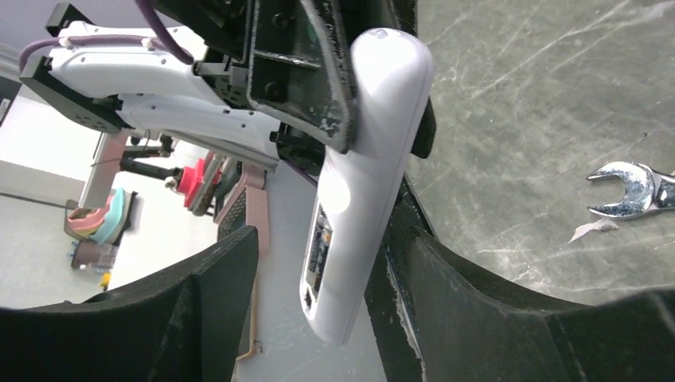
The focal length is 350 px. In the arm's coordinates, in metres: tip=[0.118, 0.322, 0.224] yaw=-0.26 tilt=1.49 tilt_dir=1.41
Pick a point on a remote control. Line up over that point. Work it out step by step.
Remote control: pixel (374, 143)
Spot straight below the gripper: (330, 232)
Offset right in the image ≈ 0.048 m
Offset up in the image ≈ 0.009 m
Image right, in the arm's axes = (cos(yaw), sin(yaw)) = (cos(-0.26), sin(-0.26)) = (0.966, -0.257)
Image up, in the arm's axes = (-sin(yaw), cos(yaw)) = (0.257, 0.966)
Move = offset right × image right + offset up × image up = 0.048 × (0.966, -0.257) + 0.009 × (0.257, 0.966) = (0.049, -0.004) m
Target = tip + move = (0.118, 0.322) + (0.049, -0.004) = (0.167, 0.318) m
Length of the move = √(0.049² + (-0.004)²) = 0.049 m
Already lined up (within 0.02 m)? 0.049 ≥ 0.02, so no
